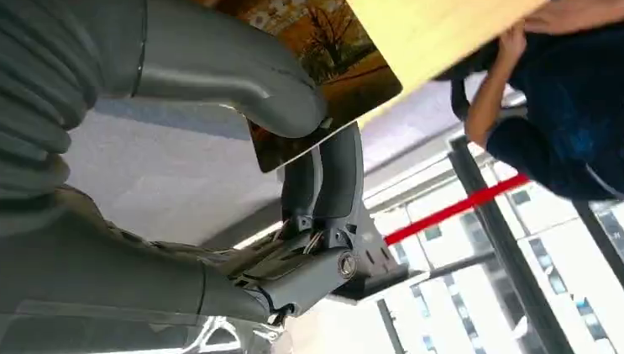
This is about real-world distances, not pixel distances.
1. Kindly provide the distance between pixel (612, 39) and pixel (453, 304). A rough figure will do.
2.9 metres.
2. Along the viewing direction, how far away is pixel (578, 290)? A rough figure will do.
2.7 metres.
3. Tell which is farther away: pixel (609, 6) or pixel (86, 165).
Pixel (86, 165).
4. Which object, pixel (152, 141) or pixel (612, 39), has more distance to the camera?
Pixel (152, 141).
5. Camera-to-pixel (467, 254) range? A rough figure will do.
3.1 metres.
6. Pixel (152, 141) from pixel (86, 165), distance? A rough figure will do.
0.4 metres.
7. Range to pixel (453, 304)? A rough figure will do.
3.1 metres.
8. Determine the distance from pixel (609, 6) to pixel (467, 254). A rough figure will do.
2.8 metres.
